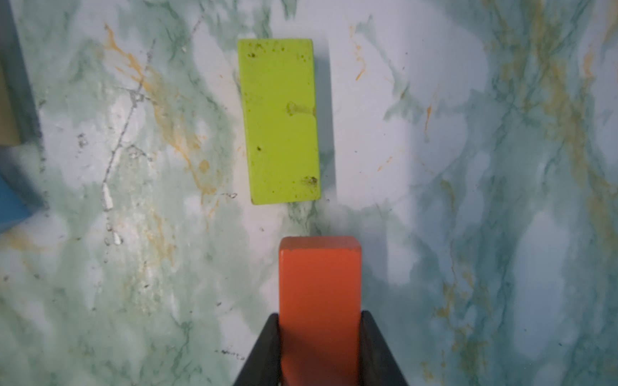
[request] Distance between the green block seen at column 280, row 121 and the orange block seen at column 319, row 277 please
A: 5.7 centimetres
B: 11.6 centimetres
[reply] A
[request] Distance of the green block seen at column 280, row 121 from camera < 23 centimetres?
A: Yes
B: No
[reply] A
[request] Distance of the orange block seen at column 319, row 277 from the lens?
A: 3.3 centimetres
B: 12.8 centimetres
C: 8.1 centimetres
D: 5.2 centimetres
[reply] C
